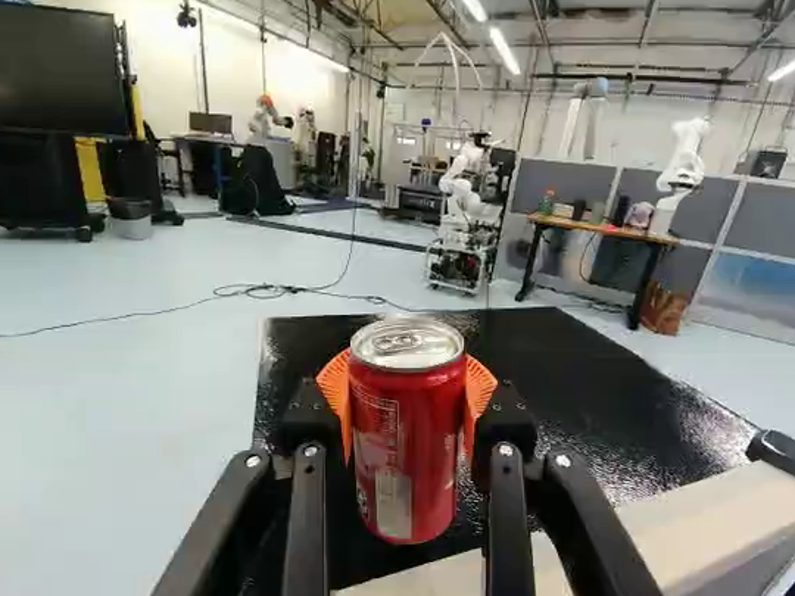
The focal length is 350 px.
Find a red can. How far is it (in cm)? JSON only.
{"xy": [408, 361], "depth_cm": 15.7}
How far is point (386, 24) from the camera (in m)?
7.049
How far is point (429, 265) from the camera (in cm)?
330.8
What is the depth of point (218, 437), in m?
1.235
